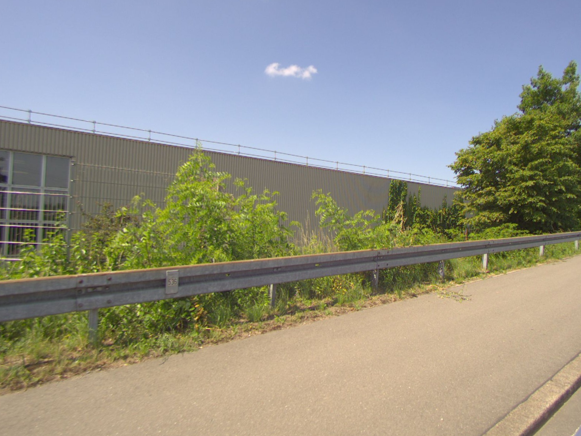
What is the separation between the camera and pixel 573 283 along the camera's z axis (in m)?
7.26

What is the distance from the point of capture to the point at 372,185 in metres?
34.4

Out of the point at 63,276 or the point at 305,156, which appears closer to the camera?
the point at 63,276

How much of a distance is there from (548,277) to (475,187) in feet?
41.8

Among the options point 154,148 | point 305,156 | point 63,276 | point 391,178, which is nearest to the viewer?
point 63,276

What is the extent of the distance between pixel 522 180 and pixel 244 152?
18030mm

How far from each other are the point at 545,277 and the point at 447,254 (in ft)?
8.53

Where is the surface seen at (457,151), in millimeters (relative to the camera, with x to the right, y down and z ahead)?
(9366, -3575, 20536)

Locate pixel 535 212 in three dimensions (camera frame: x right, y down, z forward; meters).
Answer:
(11.18, -0.25, 16.60)

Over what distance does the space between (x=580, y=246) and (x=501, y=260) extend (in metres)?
7.04

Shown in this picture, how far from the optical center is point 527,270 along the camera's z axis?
8.49 m

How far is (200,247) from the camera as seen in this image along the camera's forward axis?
5042 mm

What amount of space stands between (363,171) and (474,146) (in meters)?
14.0

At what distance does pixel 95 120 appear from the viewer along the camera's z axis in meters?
23.1

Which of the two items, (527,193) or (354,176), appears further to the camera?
(354,176)

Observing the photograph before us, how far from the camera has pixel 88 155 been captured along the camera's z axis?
22798 millimetres

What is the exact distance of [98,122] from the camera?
76.1 feet

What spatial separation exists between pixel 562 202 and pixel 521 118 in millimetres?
4329

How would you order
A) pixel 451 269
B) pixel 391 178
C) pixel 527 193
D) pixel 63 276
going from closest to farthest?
pixel 63 276, pixel 451 269, pixel 527 193, pixel 391 178

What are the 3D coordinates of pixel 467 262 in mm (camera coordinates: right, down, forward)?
(3959, 961, 8222)

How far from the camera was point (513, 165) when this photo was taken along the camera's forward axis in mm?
16541

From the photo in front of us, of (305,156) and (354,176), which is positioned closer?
(305,156)

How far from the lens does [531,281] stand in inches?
285
